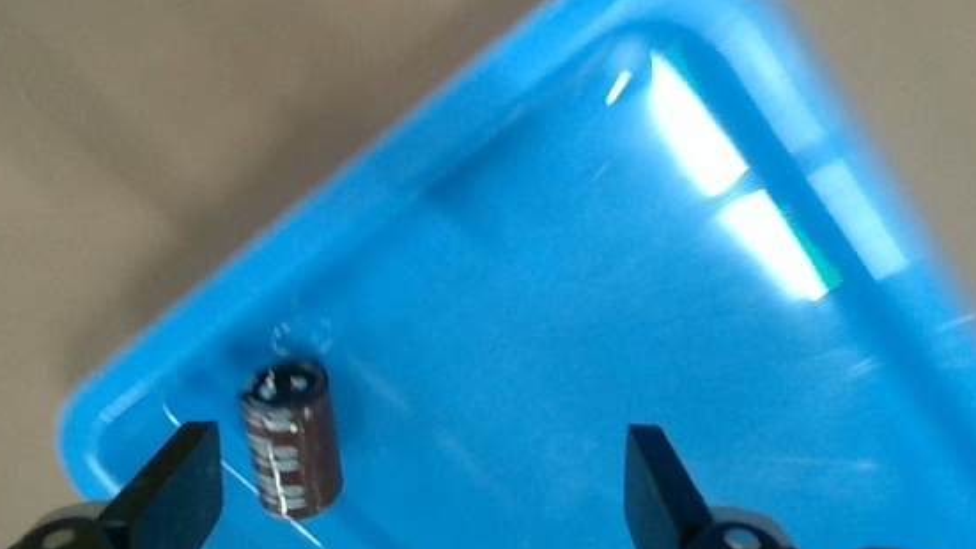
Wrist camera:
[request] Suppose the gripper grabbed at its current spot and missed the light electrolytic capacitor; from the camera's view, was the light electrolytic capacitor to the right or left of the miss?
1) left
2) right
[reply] 1)
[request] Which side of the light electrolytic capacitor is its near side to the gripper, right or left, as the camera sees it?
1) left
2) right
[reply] 2)
